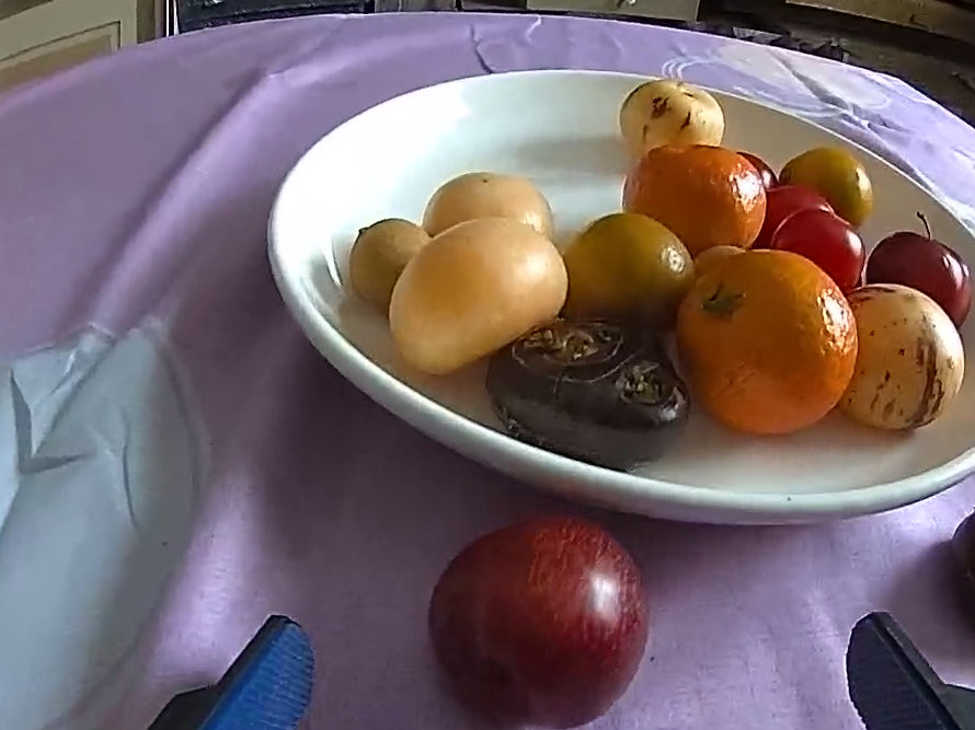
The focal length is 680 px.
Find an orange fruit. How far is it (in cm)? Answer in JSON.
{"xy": [764, 331], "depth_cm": 15.7}
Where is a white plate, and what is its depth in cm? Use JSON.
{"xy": [545, 127], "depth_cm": 28.3}
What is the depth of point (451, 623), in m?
0.115
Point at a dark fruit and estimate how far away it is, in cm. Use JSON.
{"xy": [538, 606], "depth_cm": 10.9}
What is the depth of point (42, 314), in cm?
19.5
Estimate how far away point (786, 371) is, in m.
0.159
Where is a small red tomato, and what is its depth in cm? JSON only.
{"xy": [818, 236], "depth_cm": 18.0}
